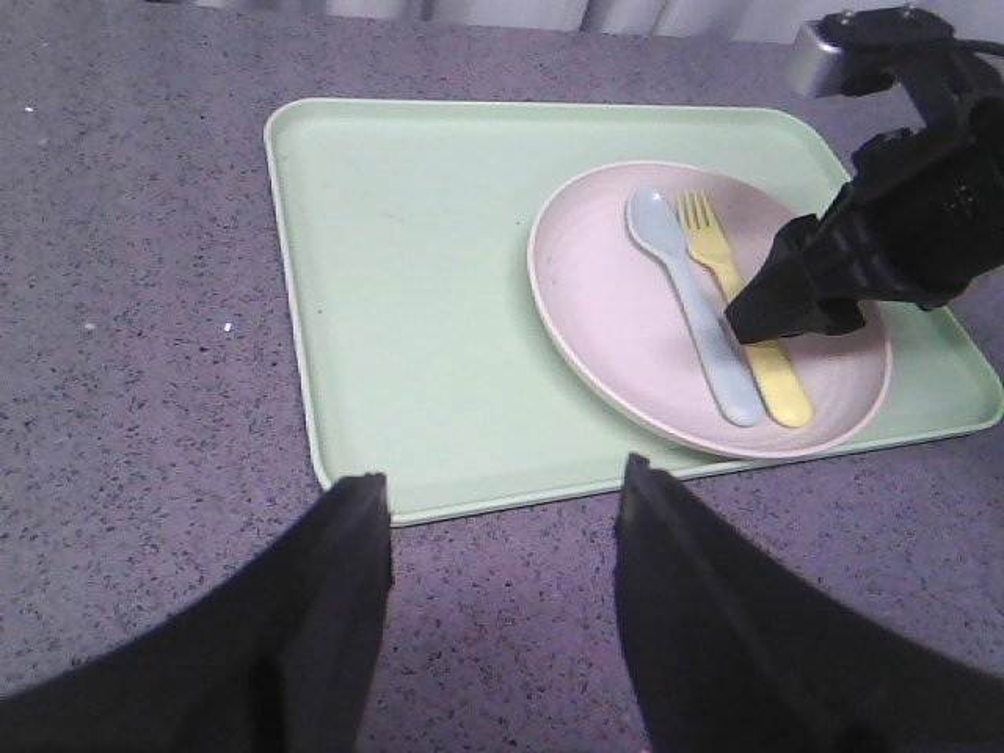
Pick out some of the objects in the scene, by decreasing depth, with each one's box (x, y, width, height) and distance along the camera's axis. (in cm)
light blue spoon: [626, 185, 140, 242]; 44.6 cm
pink plate: [527, 162, 364, 296]; 41.1 cm
yellow fork: [676, 191, 137, 237]; 38.5 cm
light green tray: [265, 99, 737, 427]; 36.9 cm

